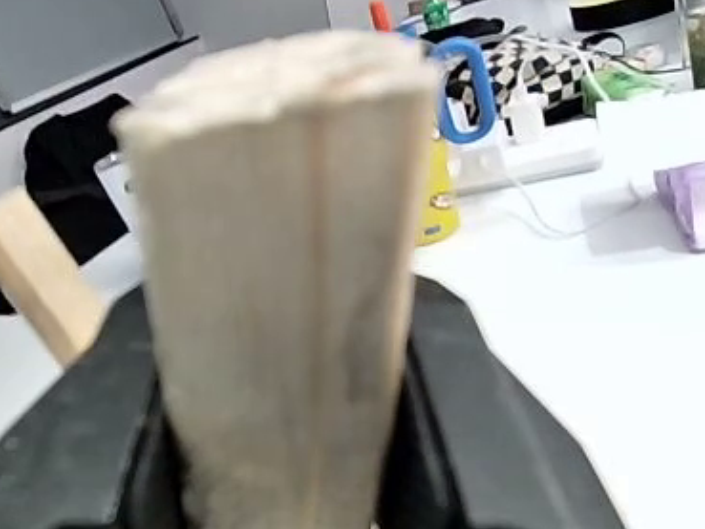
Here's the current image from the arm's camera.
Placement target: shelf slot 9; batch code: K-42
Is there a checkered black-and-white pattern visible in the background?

Yes, a black-and-white checkered item is visible in the background.

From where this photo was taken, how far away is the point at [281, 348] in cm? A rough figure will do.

6 cm

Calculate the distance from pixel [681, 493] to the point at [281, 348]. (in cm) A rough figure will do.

32 cm

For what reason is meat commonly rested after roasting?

Meat is rested so that it retains more of its juices when it is carved.

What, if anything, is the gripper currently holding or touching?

The gripper appears to be holding a pale wooden block-like piece.

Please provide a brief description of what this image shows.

A pale wooden piece with a rough end appears close to the camera between dark gripper jaws, above a white surface with assorted items in the background.

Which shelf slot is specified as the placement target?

The specified placement target is shelf slot 9.

